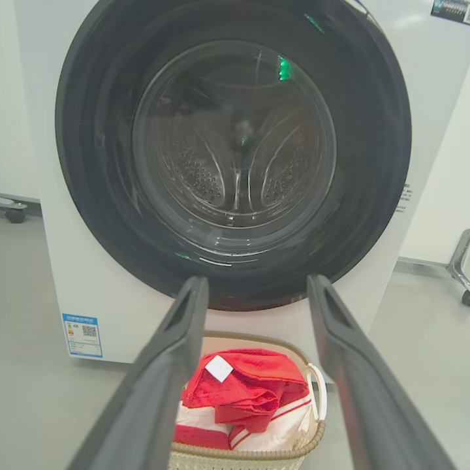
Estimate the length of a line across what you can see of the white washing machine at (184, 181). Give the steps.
Physical size ~ 60.8 cm
Opposite edges: (40, 181), (424, 181)
Size in pixels = 424 - 40 = 384 px
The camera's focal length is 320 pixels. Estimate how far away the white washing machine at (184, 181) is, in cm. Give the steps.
Depth = focal length * physical size / size in pixels = 320 * 60.8 / 384 = 50.7 cm
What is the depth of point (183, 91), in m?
0.473
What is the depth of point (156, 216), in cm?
52.5
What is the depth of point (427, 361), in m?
0.923
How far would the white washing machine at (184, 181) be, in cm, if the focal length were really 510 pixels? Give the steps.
Depth = focal length * physical size / size in pixels = 510 * 60.8 / 384 = 80.8 cm
